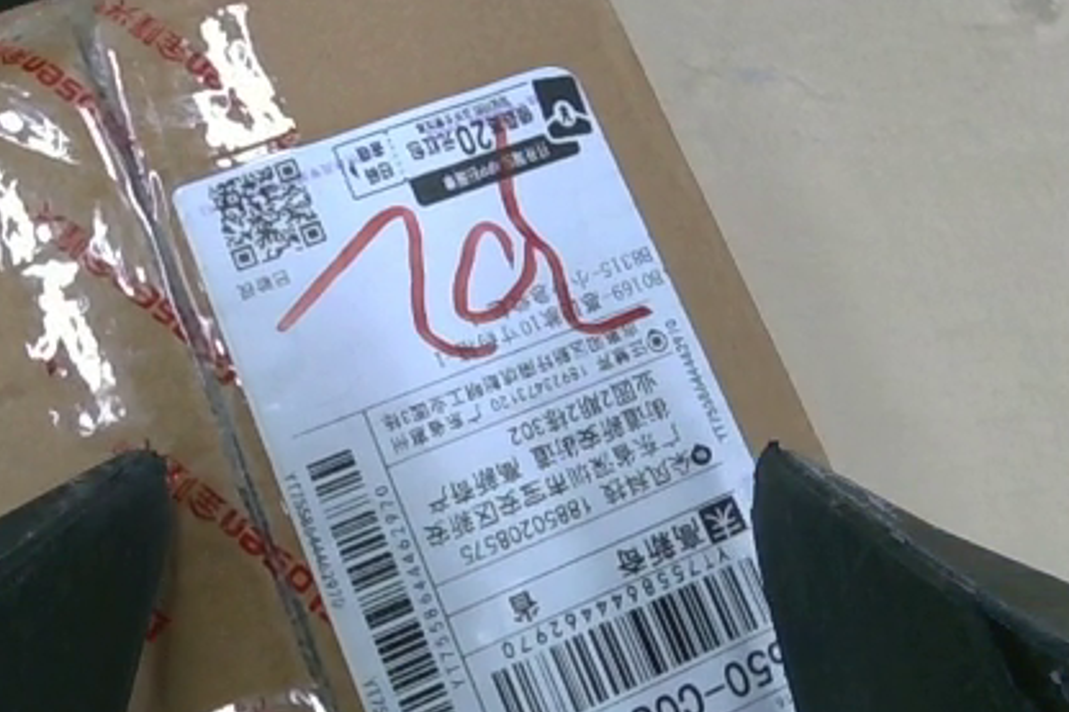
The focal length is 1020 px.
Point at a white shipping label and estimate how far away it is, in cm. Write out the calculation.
Location: (504, 443)
Opposite edges: (316, 574), (731, 415)
Apparent size = √((731 − 316)² + (574 − 415)²) = 444 px
True size ≈ 7.4 cm
Depth = focal length × true size / apparent size = 1020 × 7.4 / 444 = 17.0 cm
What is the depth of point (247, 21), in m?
0.179
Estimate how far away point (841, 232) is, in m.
0.383
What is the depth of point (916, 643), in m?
0.098
